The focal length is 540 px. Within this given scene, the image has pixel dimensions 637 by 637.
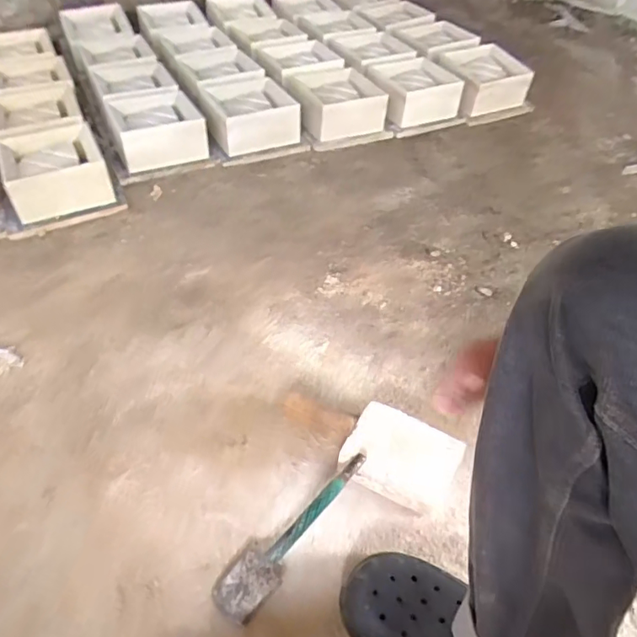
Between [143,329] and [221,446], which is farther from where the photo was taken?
[143,329]

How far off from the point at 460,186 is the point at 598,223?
1.169 feet

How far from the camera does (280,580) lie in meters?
0.626

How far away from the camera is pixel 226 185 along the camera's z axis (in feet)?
4.036

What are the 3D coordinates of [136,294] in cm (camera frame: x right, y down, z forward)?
(-33.0, -4.4, 97.7)

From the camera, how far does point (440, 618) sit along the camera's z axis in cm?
54.8

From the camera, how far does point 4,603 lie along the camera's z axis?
621 millimetres

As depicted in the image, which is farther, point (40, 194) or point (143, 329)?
point (40, 194)

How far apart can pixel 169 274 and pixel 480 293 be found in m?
0.601

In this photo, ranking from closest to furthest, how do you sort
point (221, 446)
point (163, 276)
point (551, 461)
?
point (551, 461) → point (221, 446) → point (163, 276)

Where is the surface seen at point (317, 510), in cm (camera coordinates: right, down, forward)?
(-0.2, 23.2, 65.2)

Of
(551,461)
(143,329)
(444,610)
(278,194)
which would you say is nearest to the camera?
(551,461)

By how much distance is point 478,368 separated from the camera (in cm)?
57.1

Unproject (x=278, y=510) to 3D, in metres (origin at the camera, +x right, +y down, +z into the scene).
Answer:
(-0.052, 0.248, 0.696)

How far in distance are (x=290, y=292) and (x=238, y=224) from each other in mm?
233

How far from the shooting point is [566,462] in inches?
13.45

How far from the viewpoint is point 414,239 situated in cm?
116.8

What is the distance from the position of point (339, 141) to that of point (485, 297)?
0.605m

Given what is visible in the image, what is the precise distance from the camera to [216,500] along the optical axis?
0.696m

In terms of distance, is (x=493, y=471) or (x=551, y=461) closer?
(x=551, y=461)

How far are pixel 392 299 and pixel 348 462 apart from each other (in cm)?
40.0

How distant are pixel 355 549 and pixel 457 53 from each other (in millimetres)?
1477

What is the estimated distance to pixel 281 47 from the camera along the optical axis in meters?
1.529
